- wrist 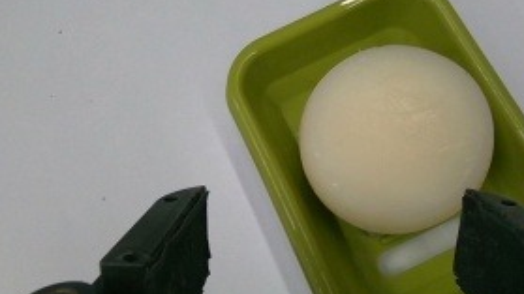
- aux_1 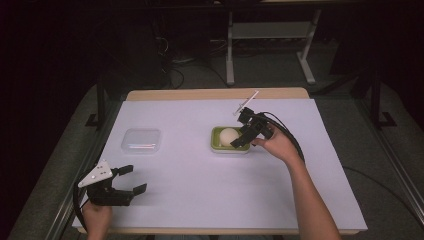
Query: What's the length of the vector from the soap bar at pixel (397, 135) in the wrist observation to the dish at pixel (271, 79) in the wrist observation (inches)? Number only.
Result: 2.5
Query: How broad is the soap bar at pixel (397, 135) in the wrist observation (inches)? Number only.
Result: 2.5
